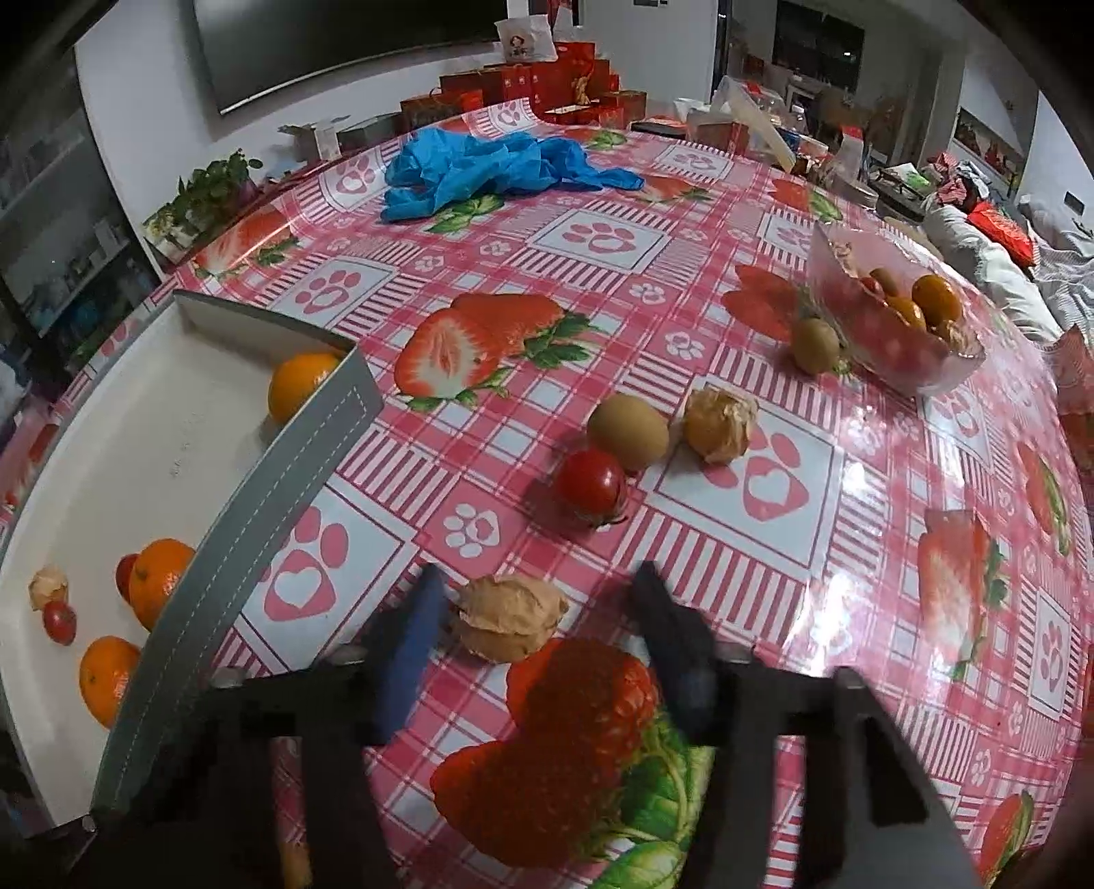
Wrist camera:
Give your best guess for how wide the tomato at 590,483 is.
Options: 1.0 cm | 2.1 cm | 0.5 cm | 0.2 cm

2.1 cm

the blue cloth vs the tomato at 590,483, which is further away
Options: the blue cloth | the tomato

the blue cloth

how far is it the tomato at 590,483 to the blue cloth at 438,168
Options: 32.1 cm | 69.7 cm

32.1 cm

